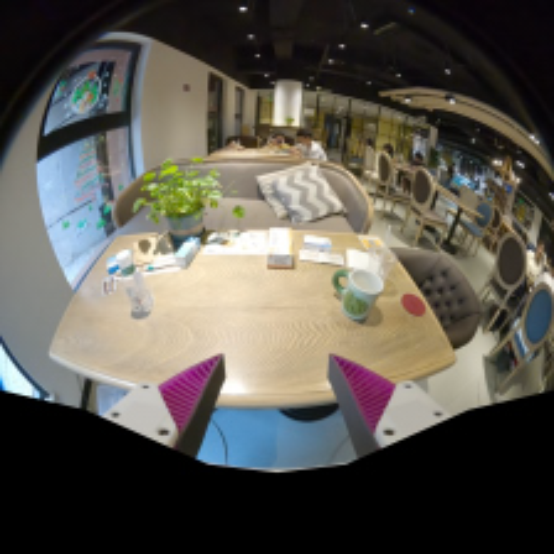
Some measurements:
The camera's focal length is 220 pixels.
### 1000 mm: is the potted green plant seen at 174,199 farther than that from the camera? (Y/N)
N

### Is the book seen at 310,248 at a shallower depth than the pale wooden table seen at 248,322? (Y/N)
N

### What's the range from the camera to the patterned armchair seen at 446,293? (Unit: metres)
I'd estimate 0.80 m.

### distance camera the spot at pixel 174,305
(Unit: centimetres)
Maybe 50 cm.

